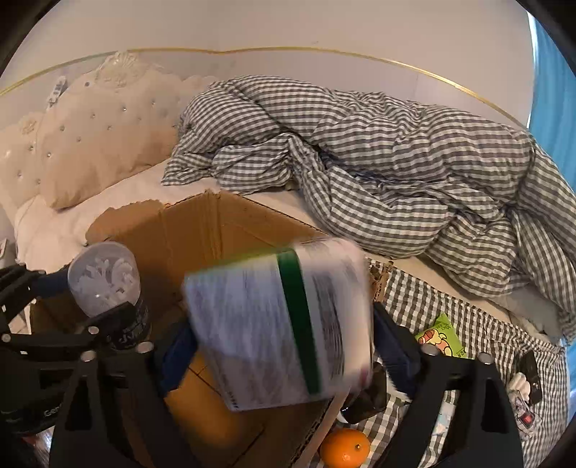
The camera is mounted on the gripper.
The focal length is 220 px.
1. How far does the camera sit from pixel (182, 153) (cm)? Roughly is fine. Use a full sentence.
Looking through the camera, pixel (182, 153) is about 64 cm away.
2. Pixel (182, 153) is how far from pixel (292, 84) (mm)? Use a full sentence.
In the real scene, pixel (292, 84) and pixel (182, 153) are separated by 415 mm, point to point.
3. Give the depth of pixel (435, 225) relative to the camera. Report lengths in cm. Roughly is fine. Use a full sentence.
The range from the camera to pixel (435, 225) is 37 cm.
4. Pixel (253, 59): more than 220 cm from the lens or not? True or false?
false
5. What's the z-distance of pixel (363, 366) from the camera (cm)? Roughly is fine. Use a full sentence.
In camera coordinates, pixel (363, 366) has a depth of 8 cm.
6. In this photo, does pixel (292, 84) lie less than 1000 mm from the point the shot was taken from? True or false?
true
